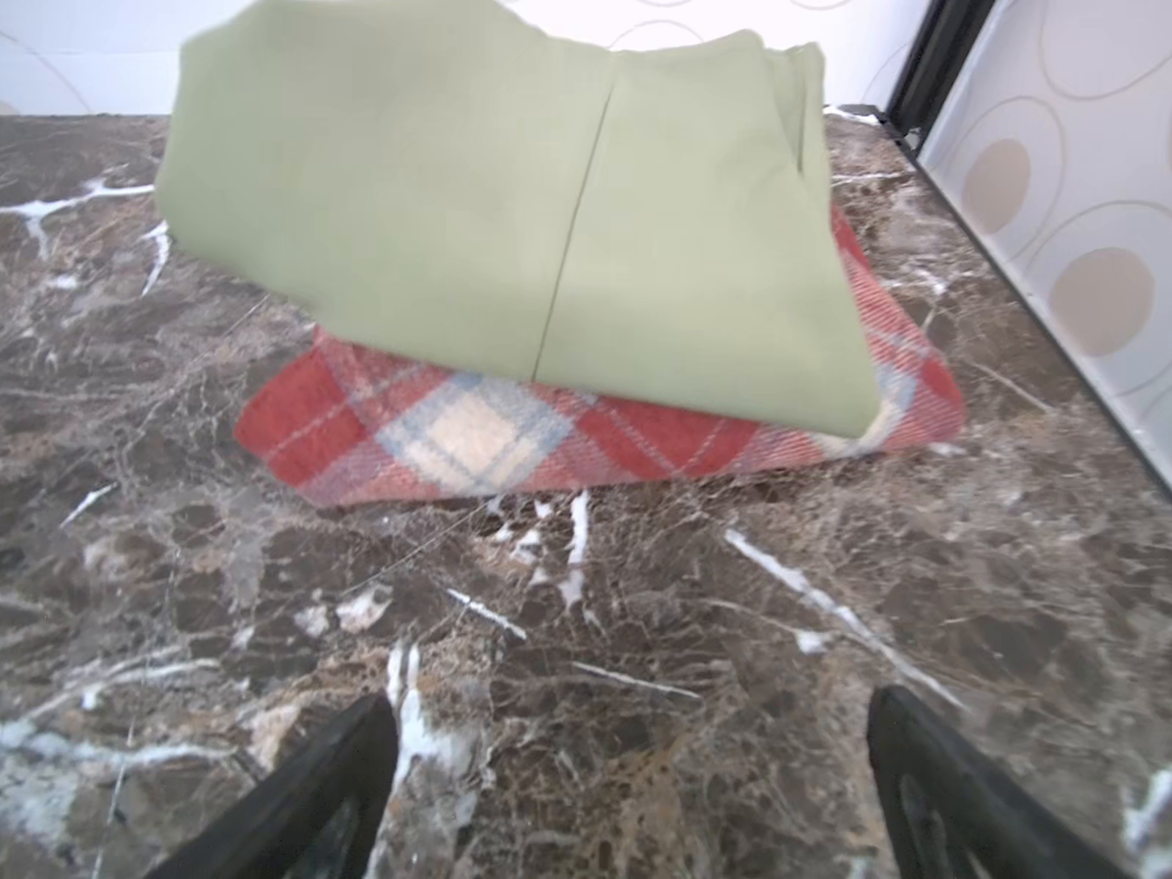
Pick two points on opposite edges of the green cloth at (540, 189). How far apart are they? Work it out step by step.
Physical size ≈ 19.8 cm
Edge pixels: (171, 125), (832, 240)
Apparent size = √((832 - 171)² + (240 - 125)²) = 671 px
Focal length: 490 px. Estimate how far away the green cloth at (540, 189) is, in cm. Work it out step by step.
Depth = focal length × physical size / apparent size = 490 × 19.8 / 671 = 14.5 cm
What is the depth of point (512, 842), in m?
0.129
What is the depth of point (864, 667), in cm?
15.6
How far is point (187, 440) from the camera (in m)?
0.187
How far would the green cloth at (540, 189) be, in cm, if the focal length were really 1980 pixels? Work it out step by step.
Depth = focal length × physical size / apparent size = 1980 × 19.8 / 671 = 58.4 cm
